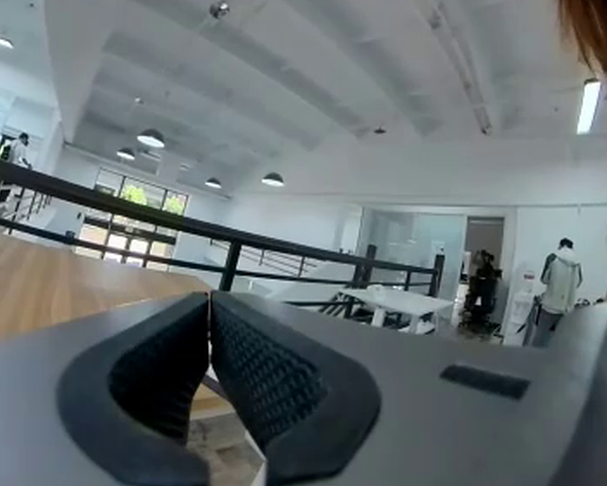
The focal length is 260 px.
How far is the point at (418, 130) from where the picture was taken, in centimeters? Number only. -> 518.5
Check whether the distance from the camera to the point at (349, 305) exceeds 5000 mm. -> No
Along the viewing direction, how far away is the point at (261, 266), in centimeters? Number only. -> 762.6
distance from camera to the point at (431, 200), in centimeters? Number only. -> 545.8
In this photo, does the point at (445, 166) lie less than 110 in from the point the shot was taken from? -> No
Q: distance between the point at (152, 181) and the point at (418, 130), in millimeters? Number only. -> 6504
